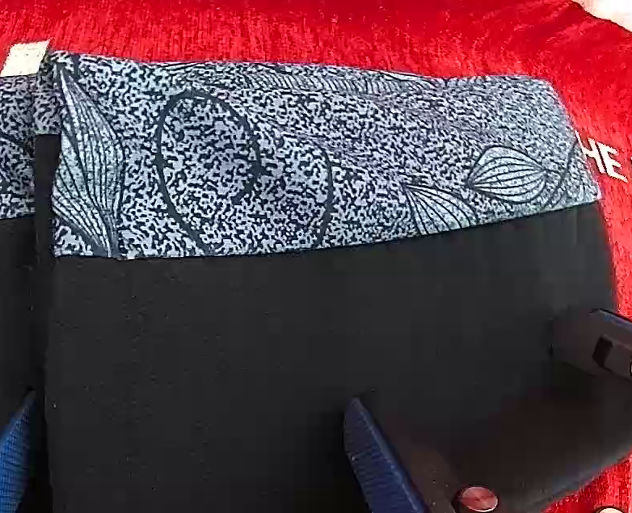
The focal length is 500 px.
So how far away from us is pixel 493,367 in this picture? Reply in plain English.
Its depth is about 0.141 m.
Pixel 357,214 is it farther from camera than pixel 152,485? Return a boolean.
true
Guess how far pixel 93,103 is from the lens. Reply in plain English.
Pixel 93,103 sits about 0.093 m away.
